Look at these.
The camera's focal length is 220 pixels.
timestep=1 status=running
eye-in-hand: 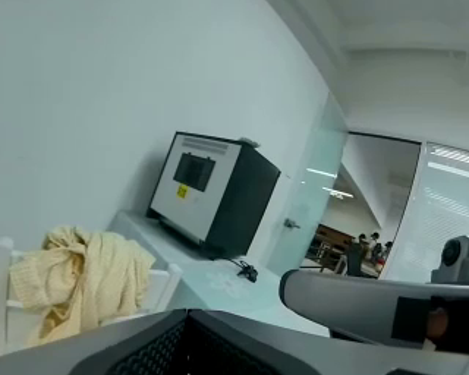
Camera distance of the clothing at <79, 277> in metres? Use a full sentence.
The z-distance from the camera to the clothing at <79, 277> is 0.26 m.

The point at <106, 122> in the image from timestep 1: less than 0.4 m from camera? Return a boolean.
false

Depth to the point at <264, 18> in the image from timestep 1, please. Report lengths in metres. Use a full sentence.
The point at <264, 18> in the image from timestep 1 appears at a camera distance of 1.49 m.

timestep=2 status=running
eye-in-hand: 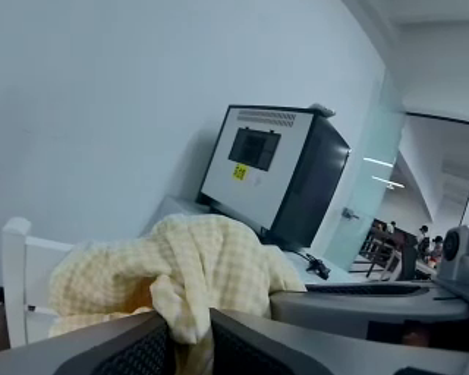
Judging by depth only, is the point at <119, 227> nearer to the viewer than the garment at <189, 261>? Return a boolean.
false

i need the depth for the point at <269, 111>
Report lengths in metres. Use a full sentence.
The camera's distance to the point at <269, 111> comes out to 0.80 m.

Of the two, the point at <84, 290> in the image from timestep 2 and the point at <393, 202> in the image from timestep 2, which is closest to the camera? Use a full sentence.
Between the point at <84, 290> in the image from timestep 2 and the point at <393, 202> in the image from timestep 2, the one that comes first in depth is the point at <84, 290> in the image from timestep 2.

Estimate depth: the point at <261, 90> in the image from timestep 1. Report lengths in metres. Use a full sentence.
The picture puts the point at <261, 90> in the image from timestep 1 at a depth of 1.59 m.

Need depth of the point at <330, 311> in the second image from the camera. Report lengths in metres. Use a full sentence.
By my estimate, the point at <330, 311> in the second image is 0.09 m from the camera.

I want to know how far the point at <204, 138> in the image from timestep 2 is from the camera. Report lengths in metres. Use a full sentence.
The z-distance from the camera to the point at <204, 138> in the image from timestep 2 is 1.05 m.

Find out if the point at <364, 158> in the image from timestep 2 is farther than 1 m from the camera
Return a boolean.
true

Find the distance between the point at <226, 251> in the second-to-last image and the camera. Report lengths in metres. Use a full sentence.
In camera coordinates, the point at <226, 251> in the second-to-last image has a depth of 0.93 m.

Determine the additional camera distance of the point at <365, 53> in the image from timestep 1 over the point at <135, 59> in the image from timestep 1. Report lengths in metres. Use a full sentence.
Relative to the camera, the point at <365, 53> in the image from timestep 1 is deeper than the point at <135, 59> in the image from timestep 1 by 1.86 m.

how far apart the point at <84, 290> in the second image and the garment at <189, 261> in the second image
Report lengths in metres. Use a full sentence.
The distance from the point at <84, 290> in the second image to the garment at <189, 261> in the second image is 0.06 m.

